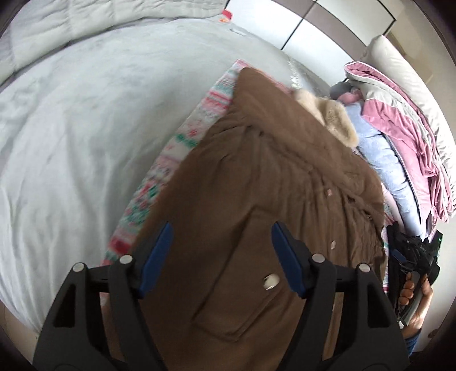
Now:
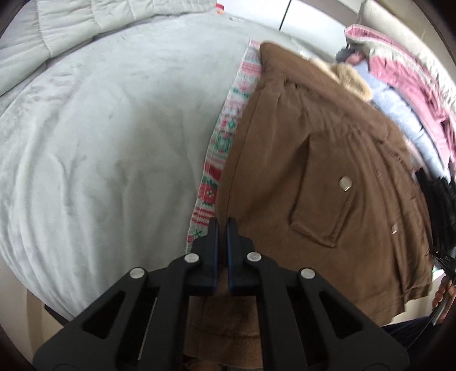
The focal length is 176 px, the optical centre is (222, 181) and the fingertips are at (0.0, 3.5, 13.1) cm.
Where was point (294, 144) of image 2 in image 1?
[225, 226]
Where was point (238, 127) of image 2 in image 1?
[159, 197]
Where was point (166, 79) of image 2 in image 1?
[113, 112]
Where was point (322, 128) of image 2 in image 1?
[274, 195]
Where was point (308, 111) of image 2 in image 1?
[262, 172]
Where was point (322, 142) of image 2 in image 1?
[263, 222]
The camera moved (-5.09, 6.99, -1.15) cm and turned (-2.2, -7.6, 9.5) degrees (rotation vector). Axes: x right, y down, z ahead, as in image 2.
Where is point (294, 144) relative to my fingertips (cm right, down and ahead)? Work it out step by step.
Match in image 1: (225, 226)
Lens distortion: small
With the camera's turn undone = (225, 226) rotated by (2.2, 7.6, -9.5) degrees = (255, 216)
Shift in y = 216 - 144 = 72 px
Pixels from centre = 216 - 181 = 35 px
Depth = (focal length * move down - pixels from centre * move ahead) / shift = (176 * 6.99 - 35 * (-1.15)) / 72 = (1230.24 - (-40.25)) / 72 = 1270.49 / 72 = 17.6 cm
Right of the camera ≈ 7.8 cm
Down from the camera ≈ -4.0 cm
From the fingertips = (right, down, depth) - fingertips = (7.8, -4.0, 17.6) - (0.0, 3.5, 13.1) = (7.8, -7.5, 4.5) cm
Would the fingertips close on that exact spot? no
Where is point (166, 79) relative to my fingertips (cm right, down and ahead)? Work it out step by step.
Match in image 1: (113, 112)
Lens distortion: too large to triangulate
Depth by eye ≈ 20.7 cm
Right of the camera ≈ -7.8 cm
Down from the camera ≈ -14.3 cm
From the fingertips = (right, down, depth) - fingertips = (-7.8, -14.3, 20.7) - (0.0, 3.5, 13.1) = (-7.8, -17.8, 7.6) cm
Would the fingertips close on that exact spot? no
